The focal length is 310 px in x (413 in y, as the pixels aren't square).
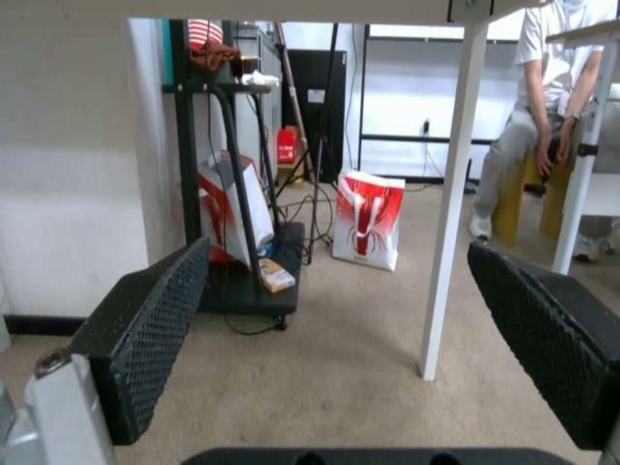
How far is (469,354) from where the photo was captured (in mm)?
924

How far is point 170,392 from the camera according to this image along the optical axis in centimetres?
77.1

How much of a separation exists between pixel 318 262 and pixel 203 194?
0.579 meters

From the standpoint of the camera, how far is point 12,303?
91.9 cm

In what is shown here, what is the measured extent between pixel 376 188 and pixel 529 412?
30.69 inches

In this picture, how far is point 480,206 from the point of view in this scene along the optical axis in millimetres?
1743

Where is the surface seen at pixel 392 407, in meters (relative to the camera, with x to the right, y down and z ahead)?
(0.196, 0.314, 0.758)

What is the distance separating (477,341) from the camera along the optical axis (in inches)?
38.27

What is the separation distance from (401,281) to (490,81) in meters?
2.060

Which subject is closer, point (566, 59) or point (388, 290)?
point (388, 290)

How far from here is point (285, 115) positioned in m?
2.673

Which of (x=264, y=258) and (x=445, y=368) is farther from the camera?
(x=264, y=258)

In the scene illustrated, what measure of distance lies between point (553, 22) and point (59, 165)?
6.746 feet

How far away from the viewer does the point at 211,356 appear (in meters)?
0.888

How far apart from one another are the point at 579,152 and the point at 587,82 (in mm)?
601

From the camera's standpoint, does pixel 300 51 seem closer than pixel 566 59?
No

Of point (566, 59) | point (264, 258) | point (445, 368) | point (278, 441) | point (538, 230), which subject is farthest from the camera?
point (538, 230)

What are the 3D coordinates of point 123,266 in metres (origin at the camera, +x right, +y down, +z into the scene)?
(-0.535, 0.067, 0.885)

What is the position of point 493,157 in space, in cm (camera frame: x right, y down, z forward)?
(93.6, -30.0, 160.6)

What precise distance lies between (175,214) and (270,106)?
1.293 meters

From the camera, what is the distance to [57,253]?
877 mm

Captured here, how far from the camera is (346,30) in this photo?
2.501 metres

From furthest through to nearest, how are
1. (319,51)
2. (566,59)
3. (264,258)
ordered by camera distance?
(319,51), (566,59), (264,258)
